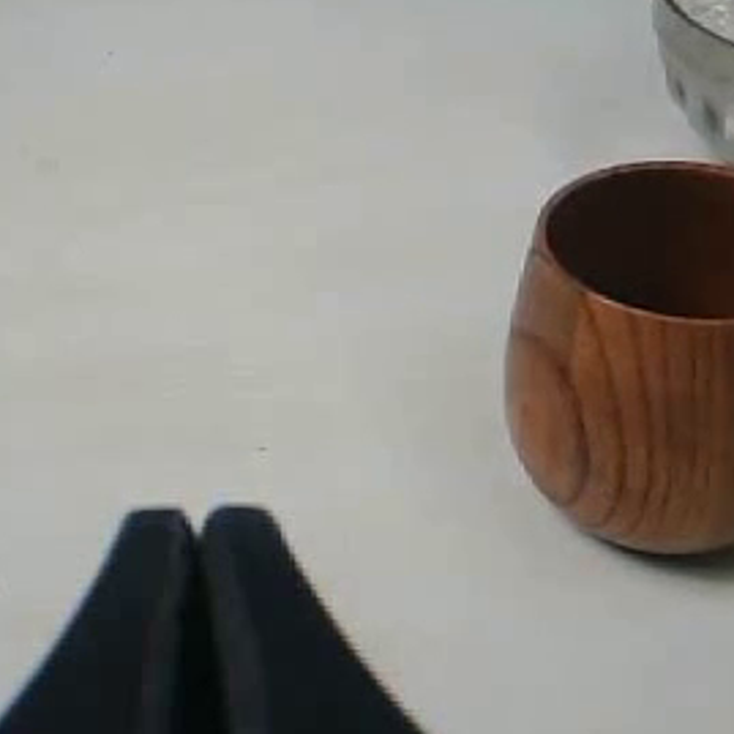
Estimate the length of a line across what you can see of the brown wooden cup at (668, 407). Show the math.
Actual span ≈ 9.4 cm
Opposite edges: (652, 549), (697, 164)
Span in the image = √((697 − 652)² + (549 − 164)²) = 388 px
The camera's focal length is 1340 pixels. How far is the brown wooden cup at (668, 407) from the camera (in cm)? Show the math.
Depth = focal length × actual span / span in the image = 1340 × 9.4 / 388 = 32.5 cm
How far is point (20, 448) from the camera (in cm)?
38.1
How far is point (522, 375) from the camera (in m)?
0.321
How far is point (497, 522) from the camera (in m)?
0.344
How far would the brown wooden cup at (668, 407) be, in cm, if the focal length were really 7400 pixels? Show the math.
Depth = focal length × actual span / span in the image = 7400 × 9.4 / 388 = 179.3 cm
